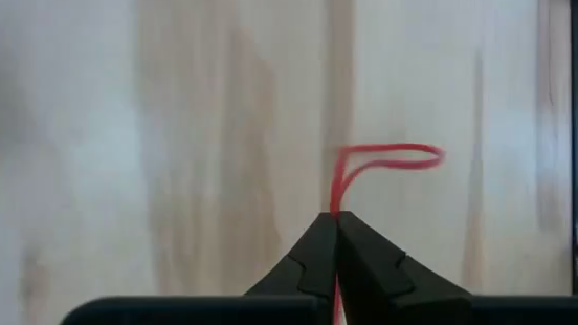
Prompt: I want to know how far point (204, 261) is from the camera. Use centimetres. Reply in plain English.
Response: Point (204, 261) is at a depth of 15.9 centimetres.

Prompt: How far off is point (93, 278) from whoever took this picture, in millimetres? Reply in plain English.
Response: Seen from the camera, point (93, 278) lies at a depth of 153 millimetres.

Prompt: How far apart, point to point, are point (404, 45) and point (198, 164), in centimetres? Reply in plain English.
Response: Taking depth into account, point (404, 45) and point (198, 164) are 11.9 centimetres apart.

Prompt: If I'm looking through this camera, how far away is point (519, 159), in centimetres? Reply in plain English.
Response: Measured from the camera, point (519, 159) is 17.9 centimetres away.

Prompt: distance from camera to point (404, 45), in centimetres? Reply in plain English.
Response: The range from the camera to point (404, 45) is 17.2 centimetres.

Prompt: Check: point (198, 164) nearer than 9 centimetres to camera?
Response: no

